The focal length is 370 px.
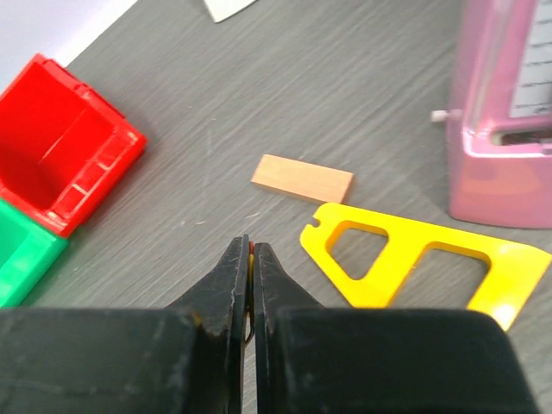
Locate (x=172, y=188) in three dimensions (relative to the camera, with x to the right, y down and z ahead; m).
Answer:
(-0.095, -0.017, 0.340)

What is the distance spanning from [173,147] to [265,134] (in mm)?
100

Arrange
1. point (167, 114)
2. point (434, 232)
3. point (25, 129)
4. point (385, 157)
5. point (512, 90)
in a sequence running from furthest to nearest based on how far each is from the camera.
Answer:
point (25, 129) → point (167, 114) → point (385, 157) → point (434, 232) → point (512, 90)

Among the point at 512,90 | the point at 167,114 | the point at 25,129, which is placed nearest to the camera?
the point at 512,90

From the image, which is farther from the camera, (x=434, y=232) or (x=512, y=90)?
(x=434, y=232)

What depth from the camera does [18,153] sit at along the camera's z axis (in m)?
0.420

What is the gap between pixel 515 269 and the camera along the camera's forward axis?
0.197m

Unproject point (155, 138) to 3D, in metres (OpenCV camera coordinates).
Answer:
(-0.124, -0.070, 0.378)

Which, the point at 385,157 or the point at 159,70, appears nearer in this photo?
the point at 385,157

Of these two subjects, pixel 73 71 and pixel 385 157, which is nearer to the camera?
pixel 385 157

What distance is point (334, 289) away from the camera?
0.246 m

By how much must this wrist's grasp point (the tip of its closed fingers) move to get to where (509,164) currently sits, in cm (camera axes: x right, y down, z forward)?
(11.7, -3.7, 2.5)

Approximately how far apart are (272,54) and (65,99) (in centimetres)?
25.3

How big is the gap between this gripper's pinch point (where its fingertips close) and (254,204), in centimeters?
14.9

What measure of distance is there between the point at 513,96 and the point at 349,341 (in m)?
0.168

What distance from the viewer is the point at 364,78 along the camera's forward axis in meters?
0.303

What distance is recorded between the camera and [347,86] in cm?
30.7

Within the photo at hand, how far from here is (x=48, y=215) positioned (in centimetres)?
32.4

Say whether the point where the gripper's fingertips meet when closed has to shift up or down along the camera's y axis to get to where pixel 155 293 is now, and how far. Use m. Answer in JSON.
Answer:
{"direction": "down", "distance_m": 0.054}

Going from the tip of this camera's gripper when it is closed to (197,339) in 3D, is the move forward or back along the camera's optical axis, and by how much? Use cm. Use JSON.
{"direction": "back", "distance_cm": 10.9}

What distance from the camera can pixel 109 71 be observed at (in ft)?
1.539

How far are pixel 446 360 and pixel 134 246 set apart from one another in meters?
0.332

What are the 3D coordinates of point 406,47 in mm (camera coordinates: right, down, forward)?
(103, -127, 299)

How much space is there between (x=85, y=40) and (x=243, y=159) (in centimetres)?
38.2

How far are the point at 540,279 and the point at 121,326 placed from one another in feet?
0.766

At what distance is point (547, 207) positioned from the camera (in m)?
0.195

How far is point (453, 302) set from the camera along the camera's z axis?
0.215m
